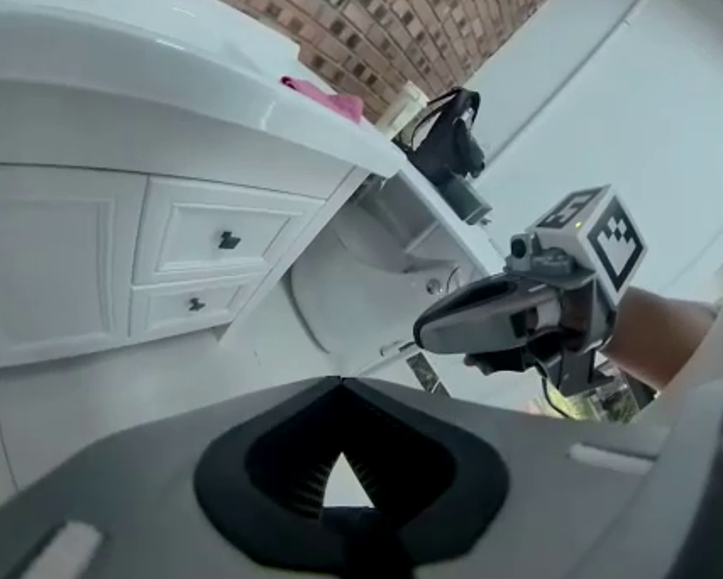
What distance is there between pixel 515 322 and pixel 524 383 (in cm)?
123.5

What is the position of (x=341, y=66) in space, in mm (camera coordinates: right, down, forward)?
(-53, -724, 646)

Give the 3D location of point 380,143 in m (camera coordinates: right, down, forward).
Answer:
(0.031, -0.218, 0.345)

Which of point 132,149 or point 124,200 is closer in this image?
point 132,149

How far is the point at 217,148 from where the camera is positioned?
0.767ft

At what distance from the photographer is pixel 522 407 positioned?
1.121 metres

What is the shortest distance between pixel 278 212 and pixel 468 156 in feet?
2.302

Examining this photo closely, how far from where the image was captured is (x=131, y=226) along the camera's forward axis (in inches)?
9.59

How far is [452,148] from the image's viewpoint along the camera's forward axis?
0.755m

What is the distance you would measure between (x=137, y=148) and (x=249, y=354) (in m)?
0.796

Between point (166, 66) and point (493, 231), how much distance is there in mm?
1249

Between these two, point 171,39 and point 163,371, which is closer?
point 171,39

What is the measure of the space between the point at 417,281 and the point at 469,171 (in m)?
0.441

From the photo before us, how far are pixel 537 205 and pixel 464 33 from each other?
819 millimetres

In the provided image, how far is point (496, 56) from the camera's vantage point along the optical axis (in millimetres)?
909

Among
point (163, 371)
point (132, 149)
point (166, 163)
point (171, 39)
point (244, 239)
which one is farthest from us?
point (163, 371)

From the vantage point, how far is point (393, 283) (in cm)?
83.5

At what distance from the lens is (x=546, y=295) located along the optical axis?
16.2 cm

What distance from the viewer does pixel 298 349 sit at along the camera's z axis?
3.328 ft

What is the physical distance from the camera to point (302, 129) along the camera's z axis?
0.241m

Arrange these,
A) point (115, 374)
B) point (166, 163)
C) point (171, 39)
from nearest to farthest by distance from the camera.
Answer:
point (171, 39) < point (166, 163) < point (115, 374)

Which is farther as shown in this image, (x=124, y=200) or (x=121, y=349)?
(x=121, y=349)

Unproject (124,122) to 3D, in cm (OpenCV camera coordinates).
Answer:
(-21.6, -14.5, 14.5)
